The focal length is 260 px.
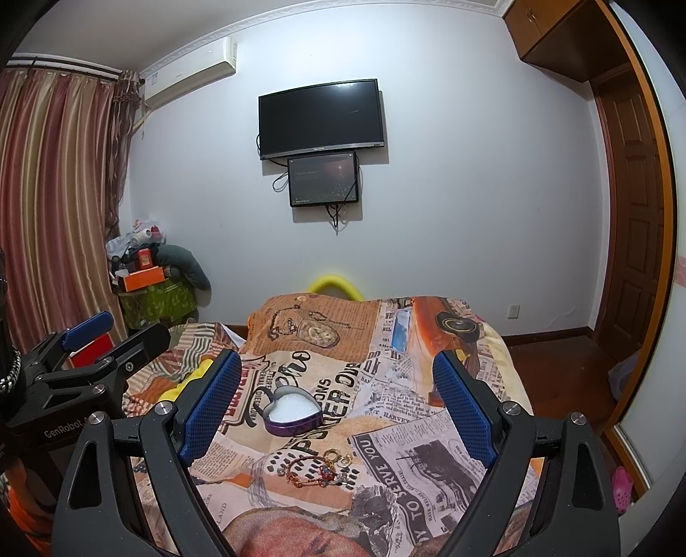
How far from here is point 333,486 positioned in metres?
0.256

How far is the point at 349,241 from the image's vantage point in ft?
5.132

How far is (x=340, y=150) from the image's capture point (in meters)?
1.376

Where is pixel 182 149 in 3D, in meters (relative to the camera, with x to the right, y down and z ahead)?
(-1.131, -0.998, 1.558)

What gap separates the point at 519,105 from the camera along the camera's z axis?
1.109 metres

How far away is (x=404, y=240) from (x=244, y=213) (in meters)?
1.022

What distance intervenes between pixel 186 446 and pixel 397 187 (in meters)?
1.549

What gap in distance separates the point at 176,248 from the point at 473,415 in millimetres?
1849

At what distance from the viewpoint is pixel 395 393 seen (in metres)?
0.473

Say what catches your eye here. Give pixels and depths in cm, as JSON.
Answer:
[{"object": "purple heart-shaped box", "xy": [293, 409], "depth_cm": 42.7}]

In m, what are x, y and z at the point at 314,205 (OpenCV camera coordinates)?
(-0.115, -0.451, 1.478)

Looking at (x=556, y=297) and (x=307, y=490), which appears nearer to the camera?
(x=307, y=490)

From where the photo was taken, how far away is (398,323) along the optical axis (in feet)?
2.842

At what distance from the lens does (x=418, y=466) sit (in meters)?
0.297

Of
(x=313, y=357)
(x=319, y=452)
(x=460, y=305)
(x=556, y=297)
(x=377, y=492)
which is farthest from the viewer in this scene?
(x=556, y=297)

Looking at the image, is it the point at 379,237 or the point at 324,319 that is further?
the point at 379,237

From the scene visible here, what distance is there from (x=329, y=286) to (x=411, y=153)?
0.945 meters

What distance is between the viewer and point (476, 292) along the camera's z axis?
1.515 metres
